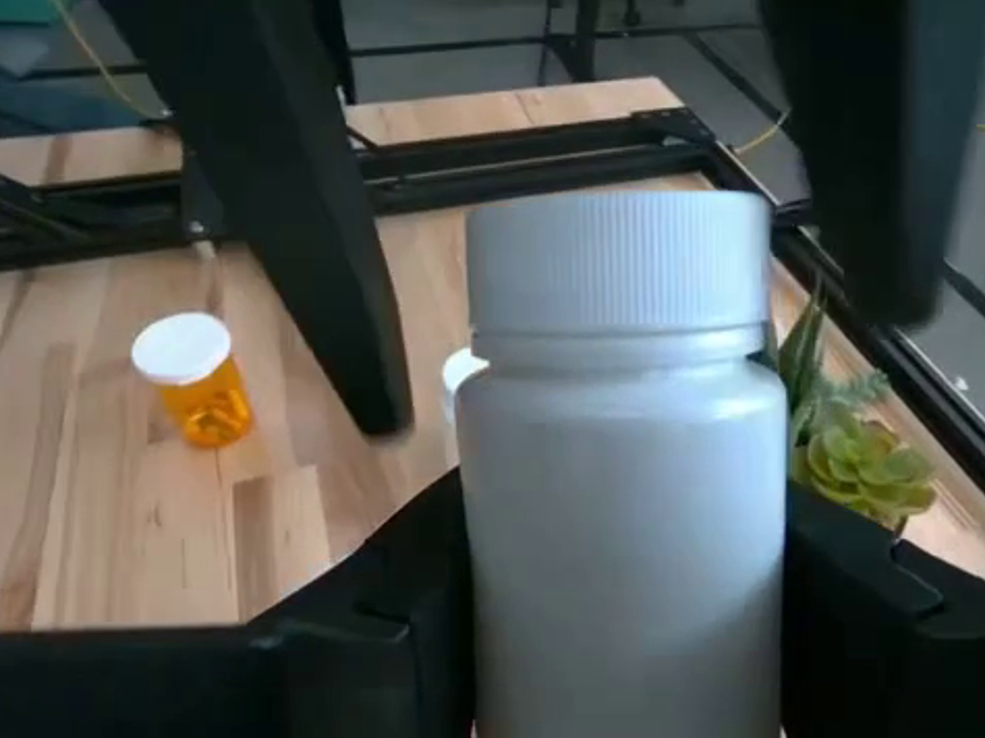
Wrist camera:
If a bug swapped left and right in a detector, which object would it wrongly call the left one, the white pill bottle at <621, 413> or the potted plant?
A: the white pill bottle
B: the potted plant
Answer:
B: the potted plant
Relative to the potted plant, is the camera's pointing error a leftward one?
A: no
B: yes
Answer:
B: yes
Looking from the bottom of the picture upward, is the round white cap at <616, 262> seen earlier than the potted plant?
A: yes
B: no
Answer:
B: no
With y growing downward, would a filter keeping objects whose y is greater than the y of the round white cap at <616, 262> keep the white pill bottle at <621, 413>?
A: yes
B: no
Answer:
A: yes
